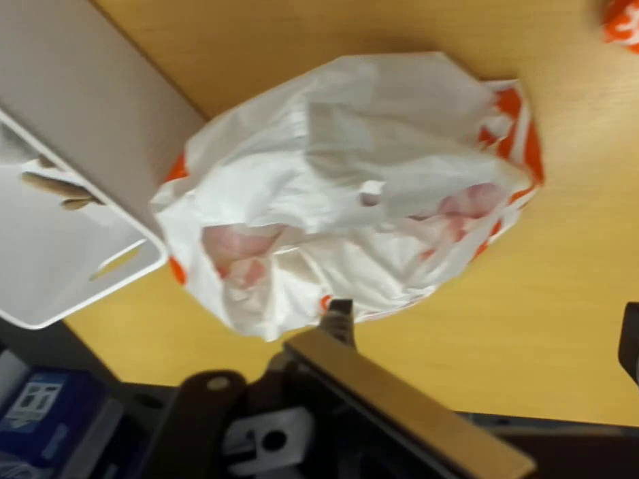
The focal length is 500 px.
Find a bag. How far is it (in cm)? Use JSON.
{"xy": [351, 184], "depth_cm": 35.4}
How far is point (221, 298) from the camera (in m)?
0.436
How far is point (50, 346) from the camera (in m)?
3.293
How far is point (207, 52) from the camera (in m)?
0.470
